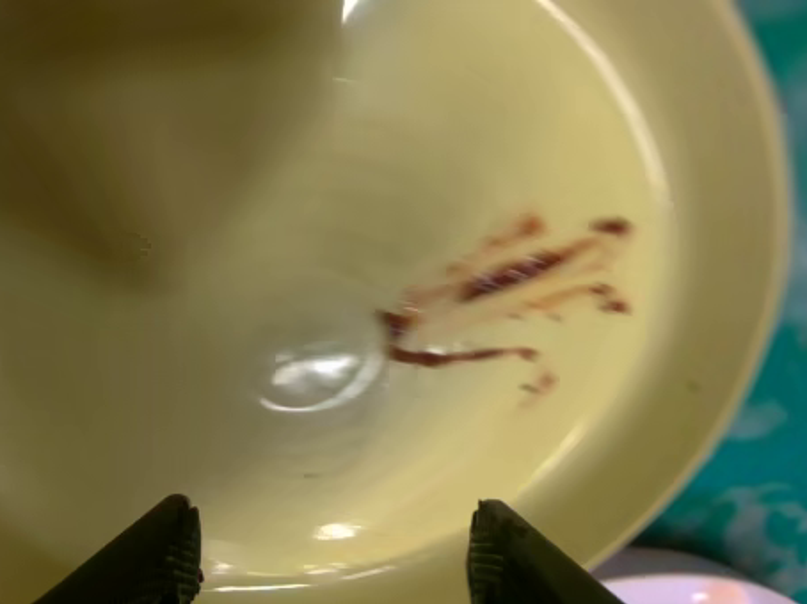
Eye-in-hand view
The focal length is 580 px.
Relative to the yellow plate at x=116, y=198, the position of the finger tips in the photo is lower.
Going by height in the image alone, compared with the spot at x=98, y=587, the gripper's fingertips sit higher.
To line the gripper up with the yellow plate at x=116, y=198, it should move 4.1 cm to the left and 4.5 cm up.
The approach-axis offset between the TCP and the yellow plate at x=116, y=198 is 3.7 cm.
